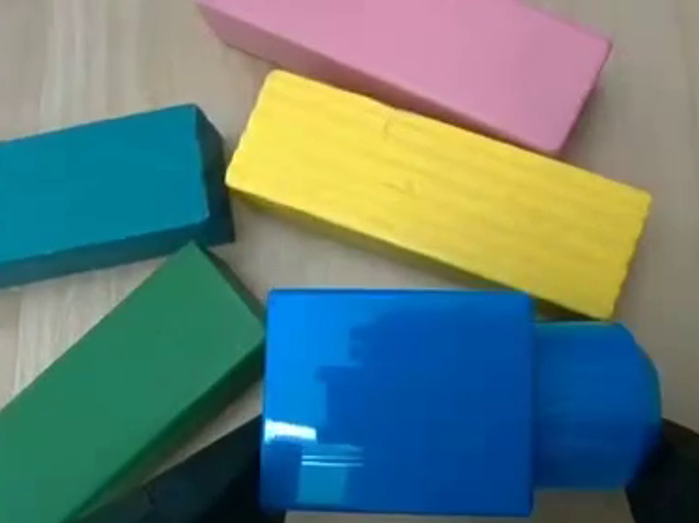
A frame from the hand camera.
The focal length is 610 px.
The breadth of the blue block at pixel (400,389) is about 0.036 meters.
